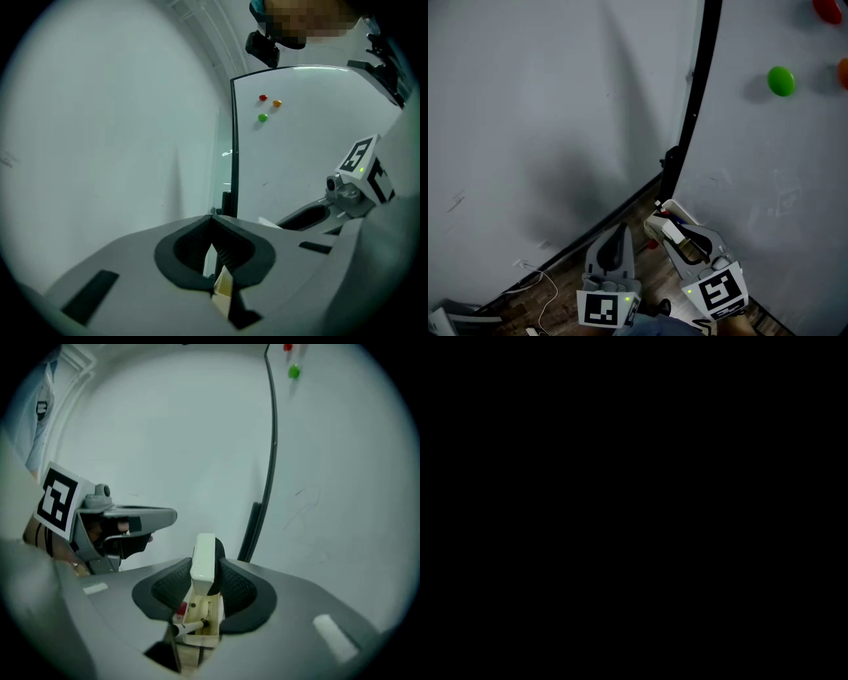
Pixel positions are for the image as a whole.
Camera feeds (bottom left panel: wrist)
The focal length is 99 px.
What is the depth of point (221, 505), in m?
0.577
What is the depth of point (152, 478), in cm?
56.9
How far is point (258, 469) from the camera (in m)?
0.533
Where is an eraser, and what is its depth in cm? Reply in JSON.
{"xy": [204, 552], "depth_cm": 10.7}
